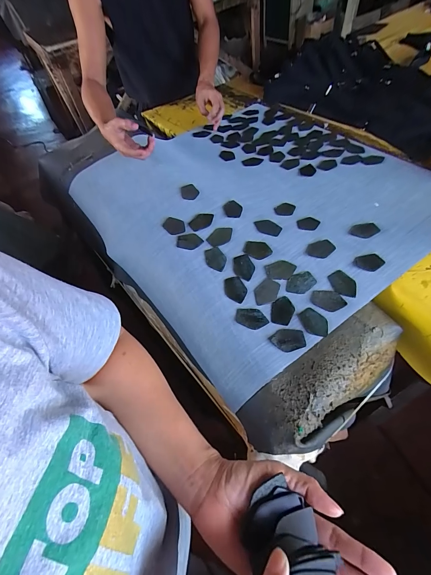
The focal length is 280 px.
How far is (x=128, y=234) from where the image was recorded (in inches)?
25.52

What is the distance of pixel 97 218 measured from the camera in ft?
2.441

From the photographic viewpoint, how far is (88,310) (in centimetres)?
26.6

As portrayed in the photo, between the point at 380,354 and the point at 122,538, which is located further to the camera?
the point at 380,354

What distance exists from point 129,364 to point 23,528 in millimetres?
182

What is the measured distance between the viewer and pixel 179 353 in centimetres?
64.2

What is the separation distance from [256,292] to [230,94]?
36.50 inches

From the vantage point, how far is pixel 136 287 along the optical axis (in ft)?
2.095

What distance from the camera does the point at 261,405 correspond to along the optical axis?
42.9cm

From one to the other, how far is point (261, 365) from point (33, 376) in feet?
1.095

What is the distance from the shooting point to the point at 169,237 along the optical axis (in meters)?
0.585

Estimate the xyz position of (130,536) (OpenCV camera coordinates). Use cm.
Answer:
(-5.9, 17.1, 19.2)

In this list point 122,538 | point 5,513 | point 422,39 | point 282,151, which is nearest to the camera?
point 5,513

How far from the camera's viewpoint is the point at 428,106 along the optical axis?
71.6cm

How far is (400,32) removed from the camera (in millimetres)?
1296

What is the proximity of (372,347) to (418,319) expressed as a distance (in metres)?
0.103

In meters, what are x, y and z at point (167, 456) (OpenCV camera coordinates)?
(-0.047, 0.166, 0.273)

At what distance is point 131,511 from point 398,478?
106.1 cm

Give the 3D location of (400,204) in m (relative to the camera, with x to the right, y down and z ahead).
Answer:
(0.402, -0.182, 0.608)

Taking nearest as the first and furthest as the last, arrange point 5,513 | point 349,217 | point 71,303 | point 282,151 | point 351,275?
point 5,513, point 71,303, point 351,275, point 349,217, point 282,151

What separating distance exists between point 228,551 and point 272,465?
73 millimetres

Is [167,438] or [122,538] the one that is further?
[167,438]

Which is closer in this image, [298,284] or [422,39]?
[298,284]
